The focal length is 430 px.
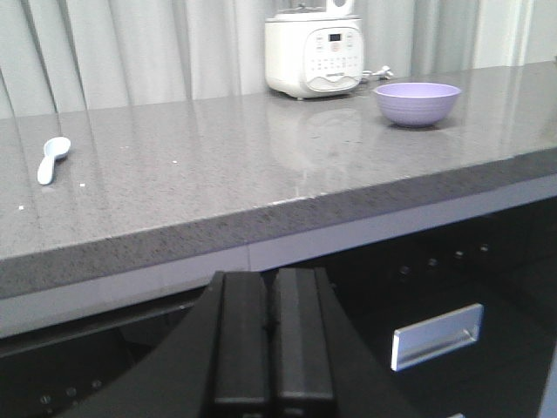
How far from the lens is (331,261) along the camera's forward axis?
549 mm

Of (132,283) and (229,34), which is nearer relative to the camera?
(132,283)

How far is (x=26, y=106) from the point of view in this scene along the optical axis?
2.968ft

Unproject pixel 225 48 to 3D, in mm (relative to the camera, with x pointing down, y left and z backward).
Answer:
(-385, 127, -1018)

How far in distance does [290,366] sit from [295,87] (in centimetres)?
90.9

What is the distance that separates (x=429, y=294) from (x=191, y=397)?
24.78 inches

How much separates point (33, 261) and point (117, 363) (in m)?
0.148

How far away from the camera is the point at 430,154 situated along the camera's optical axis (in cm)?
60.2

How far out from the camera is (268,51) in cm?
99.5

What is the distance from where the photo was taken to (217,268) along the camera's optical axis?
0.480 m

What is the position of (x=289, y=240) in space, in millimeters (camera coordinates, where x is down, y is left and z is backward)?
(38, -13, -510)

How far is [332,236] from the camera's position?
1.745 ft

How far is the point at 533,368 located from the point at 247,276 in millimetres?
925

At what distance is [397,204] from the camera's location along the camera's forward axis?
0.541 meters

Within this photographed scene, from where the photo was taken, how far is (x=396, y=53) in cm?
119.2

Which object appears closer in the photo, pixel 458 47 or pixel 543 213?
pixel 543 213

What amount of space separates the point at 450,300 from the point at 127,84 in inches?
31.52

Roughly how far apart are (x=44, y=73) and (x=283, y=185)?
0.682 m

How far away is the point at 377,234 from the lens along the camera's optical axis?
56.0 cm

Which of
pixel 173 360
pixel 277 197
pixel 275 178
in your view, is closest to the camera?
pixel 173 360

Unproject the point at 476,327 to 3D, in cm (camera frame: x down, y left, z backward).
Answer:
(19.2, -31.9, -71.9)

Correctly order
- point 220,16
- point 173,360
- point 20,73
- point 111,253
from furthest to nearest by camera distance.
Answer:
point 220,16 → point 20,73 → point 111,253 → point 173,360

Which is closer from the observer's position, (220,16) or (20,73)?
(20,73)
